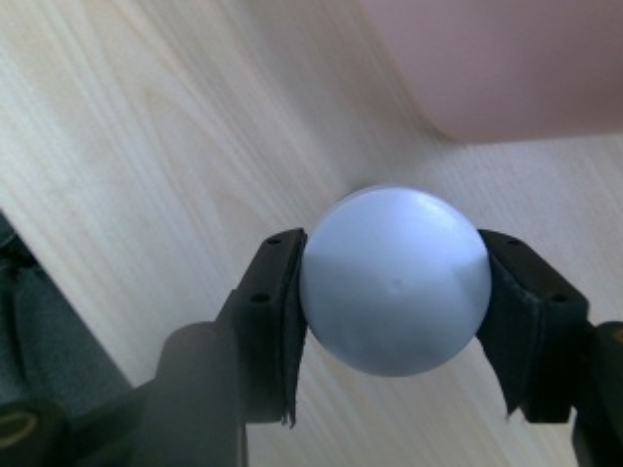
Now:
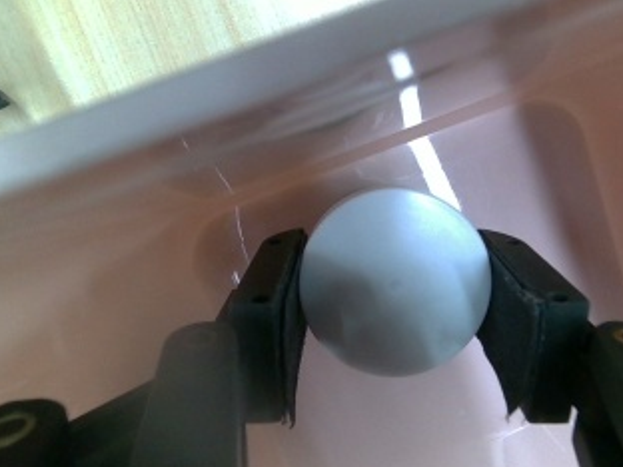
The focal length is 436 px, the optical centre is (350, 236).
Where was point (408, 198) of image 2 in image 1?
moved
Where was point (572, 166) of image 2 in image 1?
out of view
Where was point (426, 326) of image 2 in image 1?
moved
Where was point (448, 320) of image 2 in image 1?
moved
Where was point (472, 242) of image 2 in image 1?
moved
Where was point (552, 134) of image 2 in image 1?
out of view
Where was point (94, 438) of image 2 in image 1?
on the gripper
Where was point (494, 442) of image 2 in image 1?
out of view
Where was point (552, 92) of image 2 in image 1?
out of view
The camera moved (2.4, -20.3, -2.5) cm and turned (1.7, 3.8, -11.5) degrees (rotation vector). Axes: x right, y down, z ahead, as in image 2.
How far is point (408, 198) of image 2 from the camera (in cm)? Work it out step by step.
Same point in image 1: it moved, so can't triangulate
Depth ≈ 8.5 cm
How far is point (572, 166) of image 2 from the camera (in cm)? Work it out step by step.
Same point in image 1: out of view, so can't triangulate
Depth ≈ 15.5 cm
